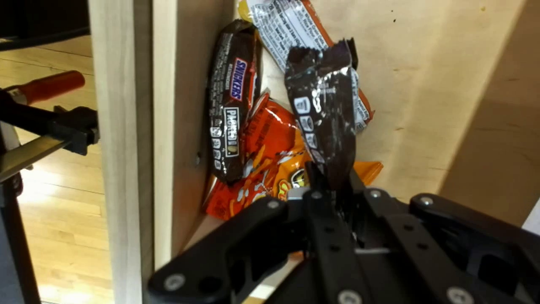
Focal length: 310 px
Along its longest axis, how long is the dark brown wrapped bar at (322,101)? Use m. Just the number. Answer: 0.05
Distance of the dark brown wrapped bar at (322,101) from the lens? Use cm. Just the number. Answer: 12
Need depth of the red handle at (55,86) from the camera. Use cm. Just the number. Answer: 31
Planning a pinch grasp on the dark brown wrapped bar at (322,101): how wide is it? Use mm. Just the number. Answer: 24
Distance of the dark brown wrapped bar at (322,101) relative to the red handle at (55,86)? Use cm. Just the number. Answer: 31
